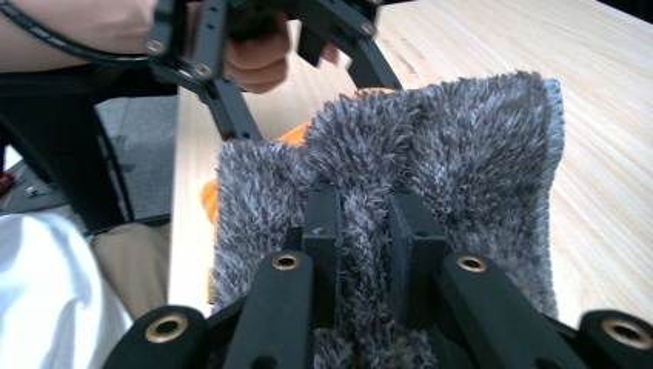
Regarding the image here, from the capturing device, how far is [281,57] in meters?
0.217

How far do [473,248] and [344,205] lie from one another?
0.039m

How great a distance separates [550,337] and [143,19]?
0.287 meters

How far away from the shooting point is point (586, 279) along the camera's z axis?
20.7 cm

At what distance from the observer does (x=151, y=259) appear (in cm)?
32.6

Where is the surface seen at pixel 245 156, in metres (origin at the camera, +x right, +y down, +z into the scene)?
(-0.022, -0.008, 0.092)

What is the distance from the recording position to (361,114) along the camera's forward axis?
8.7 cm

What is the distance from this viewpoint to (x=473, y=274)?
0.066 meters

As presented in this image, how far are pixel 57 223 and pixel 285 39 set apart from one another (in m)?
0.307

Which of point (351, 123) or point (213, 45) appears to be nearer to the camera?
point (351, 123)

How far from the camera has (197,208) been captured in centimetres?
26.3

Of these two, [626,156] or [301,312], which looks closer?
[301,312]

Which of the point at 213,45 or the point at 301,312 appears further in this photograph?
the point at 213,45

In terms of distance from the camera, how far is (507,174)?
0.292 feet

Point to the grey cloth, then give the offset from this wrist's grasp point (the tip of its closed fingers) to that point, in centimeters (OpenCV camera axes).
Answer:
(430,168), offset (1.9, -1.3, -2.3)

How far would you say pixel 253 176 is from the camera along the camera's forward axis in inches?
3.59

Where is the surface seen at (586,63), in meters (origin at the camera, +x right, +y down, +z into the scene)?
(0.297, -0.140, 0.378)

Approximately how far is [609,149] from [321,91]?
0.887 ft
